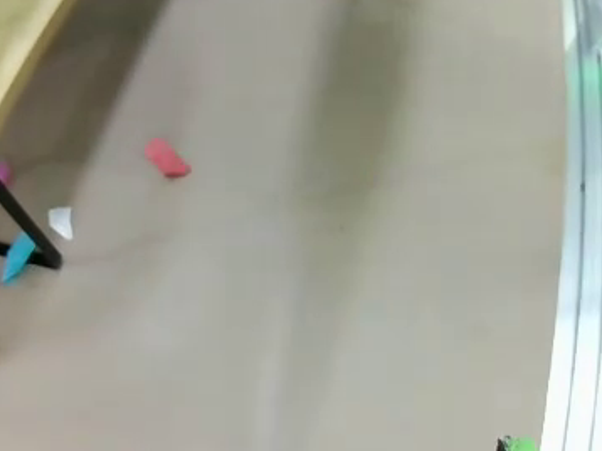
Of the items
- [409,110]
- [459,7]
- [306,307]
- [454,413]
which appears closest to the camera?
[454,413]

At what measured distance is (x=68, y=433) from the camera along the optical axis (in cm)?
40.7

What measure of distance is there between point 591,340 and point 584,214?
152 mm

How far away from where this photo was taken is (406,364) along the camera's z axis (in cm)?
43.6

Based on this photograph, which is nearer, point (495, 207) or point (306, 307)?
point (306, 307)

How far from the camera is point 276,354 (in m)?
0.44

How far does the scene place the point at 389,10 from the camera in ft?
1.95

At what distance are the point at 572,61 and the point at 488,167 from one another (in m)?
0.38

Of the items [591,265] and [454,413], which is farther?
[591,265]

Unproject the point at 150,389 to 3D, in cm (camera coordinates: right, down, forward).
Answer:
(-11.0, 11.8, 42.4)

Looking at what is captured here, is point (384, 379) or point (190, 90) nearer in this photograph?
point (384, 379)

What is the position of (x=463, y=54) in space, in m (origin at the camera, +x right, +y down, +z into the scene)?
(0.158, -0.169, 0.570)

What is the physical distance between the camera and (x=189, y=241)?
47.7 centimetres

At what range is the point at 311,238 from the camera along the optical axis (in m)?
0.48

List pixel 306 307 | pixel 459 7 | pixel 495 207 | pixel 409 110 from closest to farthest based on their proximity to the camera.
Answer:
pixel 306 307, pixel 495 207, pixel 409 110, pixel 459 7

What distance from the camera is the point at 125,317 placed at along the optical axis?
44.8 centimetres

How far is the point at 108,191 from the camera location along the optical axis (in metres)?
0.50

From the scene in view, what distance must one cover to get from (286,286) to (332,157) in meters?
0.12

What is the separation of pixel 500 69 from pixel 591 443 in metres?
0.38

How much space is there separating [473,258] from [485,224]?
0.03 meters

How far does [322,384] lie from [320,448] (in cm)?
4.6

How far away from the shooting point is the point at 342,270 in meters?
0.47

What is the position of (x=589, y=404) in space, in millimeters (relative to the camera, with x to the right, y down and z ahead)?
(297, 177, 559)
